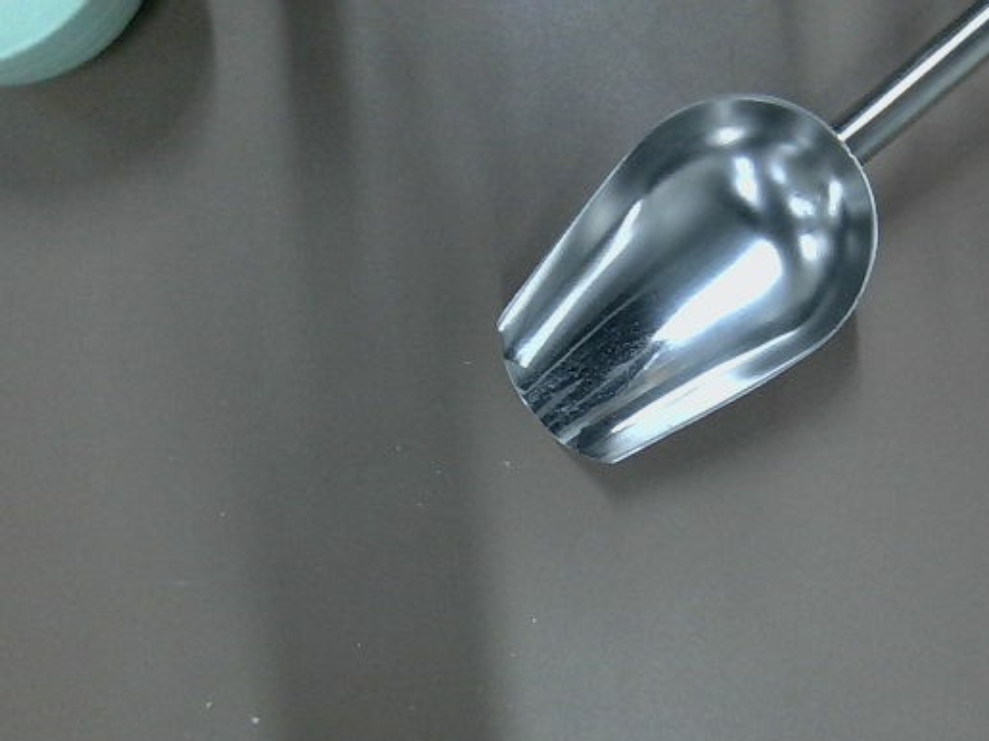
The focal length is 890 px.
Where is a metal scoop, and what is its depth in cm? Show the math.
Location: (717, 257)
Edges: (691, 105), (865, 278)
Size in pixels = √((865 − 691)² + (278 − 105)²) = 245 px
Actual size ≈ 8.7 cm
Distance = focal length × actual size / size in pixels = 890 × 8.7 / 245 = 31.6 cm
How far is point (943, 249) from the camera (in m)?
0.352
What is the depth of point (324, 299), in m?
0.354
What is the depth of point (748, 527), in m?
0.353
